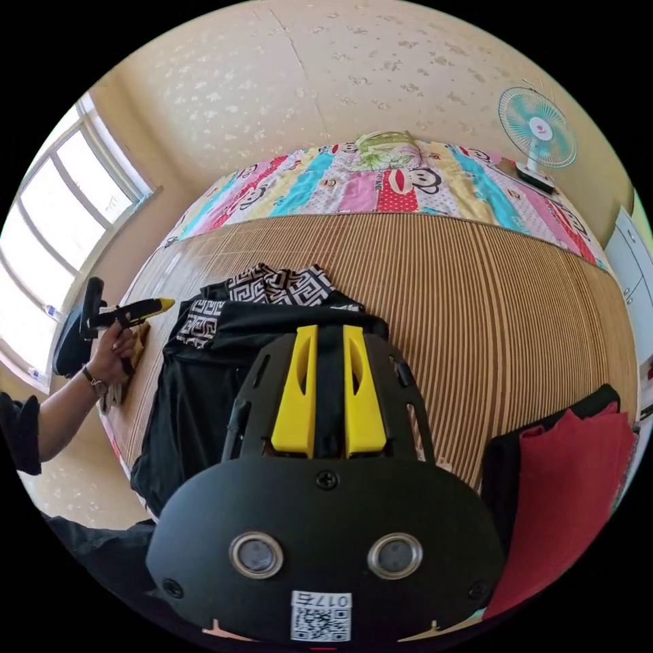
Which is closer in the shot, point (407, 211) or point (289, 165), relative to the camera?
point (407, 211)

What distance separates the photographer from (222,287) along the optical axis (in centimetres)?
40.4

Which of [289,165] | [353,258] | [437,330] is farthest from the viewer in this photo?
[289,165]

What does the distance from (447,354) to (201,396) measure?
42.0 centimetres

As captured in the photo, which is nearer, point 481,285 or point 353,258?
point 481,285

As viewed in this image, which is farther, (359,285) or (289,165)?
(289,165)

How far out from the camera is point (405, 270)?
12.05 inches

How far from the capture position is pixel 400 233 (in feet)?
1.131

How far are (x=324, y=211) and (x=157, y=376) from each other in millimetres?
619

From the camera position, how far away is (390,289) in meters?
0.297

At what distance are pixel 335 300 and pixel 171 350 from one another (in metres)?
0.394

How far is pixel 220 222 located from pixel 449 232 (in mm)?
790

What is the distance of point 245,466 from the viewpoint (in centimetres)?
4.7

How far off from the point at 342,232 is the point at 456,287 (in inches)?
10.39

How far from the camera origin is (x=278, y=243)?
431 mm

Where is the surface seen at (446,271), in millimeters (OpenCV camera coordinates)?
(209, -109, 282)

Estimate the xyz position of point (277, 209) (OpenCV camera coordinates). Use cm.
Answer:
(-15.5, -39.8, 52.2)

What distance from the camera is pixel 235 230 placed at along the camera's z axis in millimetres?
536

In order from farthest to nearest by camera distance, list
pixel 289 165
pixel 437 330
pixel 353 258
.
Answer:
pixel 289 165, pixel 353 258, pixel 437 330

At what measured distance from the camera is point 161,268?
65.1cm

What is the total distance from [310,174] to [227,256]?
490 millimetres

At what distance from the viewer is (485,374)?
0.667 feet

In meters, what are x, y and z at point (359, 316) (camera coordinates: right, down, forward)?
(0.047, -0.026, 0.266)
